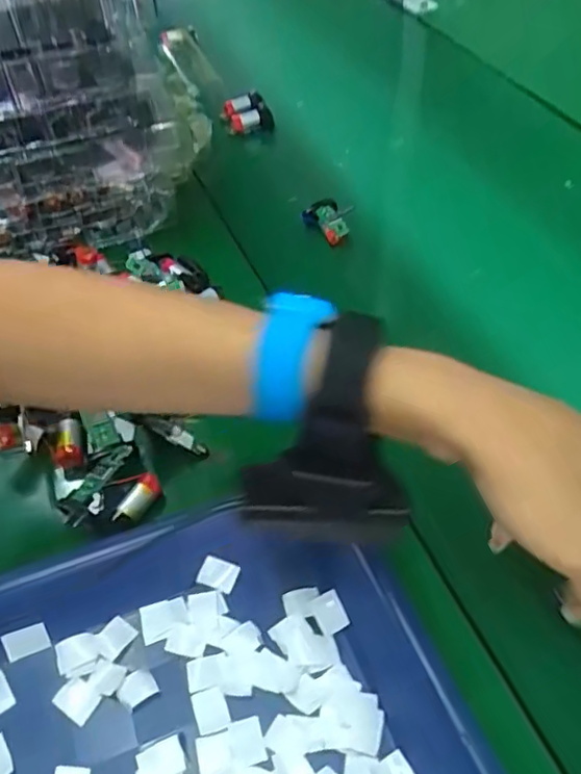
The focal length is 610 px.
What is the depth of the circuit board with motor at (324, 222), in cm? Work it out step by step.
Opposite edges: (312, 203), (349, 234)
Real size ≈ 4.3 cm
Apparent size = √((349 - 312)² + (234 - 203)²) = 48 px
Distance = focal length × real size / apparent size = 610 × 4.3 / 48 = 54.6 cm
